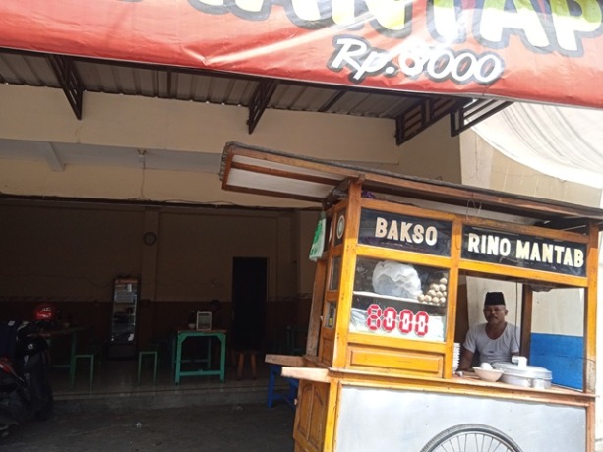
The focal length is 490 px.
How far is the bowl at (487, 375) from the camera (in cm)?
267.0
